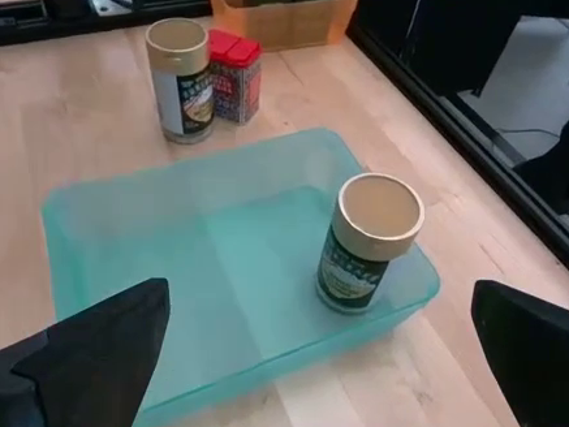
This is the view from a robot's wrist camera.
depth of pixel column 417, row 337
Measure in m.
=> Roughly 0.343 m.
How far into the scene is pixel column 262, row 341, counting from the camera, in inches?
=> Roughly 13.0 in.
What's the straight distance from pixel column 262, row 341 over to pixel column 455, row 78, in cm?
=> Roughly 183.1 cm.
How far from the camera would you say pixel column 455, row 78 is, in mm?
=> Roughly 1848 mm.
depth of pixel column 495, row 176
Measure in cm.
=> Roughly 45.0 cm.
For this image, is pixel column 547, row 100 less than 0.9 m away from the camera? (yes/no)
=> No.
